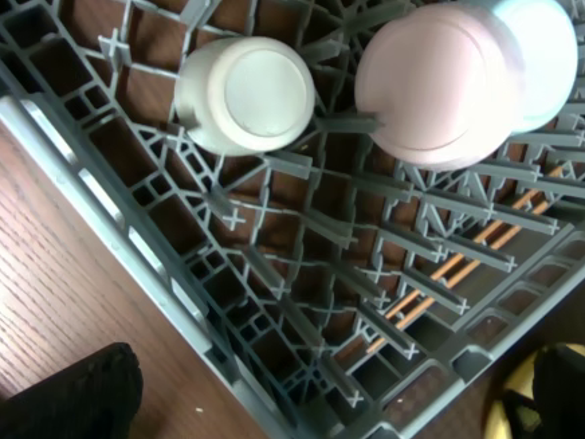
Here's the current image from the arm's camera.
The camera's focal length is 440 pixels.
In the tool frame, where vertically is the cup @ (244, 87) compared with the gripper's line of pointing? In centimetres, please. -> up 3.3 centimeters
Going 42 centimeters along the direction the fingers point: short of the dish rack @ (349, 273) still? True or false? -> false
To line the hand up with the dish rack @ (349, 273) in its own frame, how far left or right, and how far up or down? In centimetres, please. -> right 1.4 centimeters, down 13.1 centimeters
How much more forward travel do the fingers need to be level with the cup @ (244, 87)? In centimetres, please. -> 15.9 centimeters
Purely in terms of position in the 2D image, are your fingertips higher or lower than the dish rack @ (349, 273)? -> lower
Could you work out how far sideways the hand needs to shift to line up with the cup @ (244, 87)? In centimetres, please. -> left 4.5 centimeters
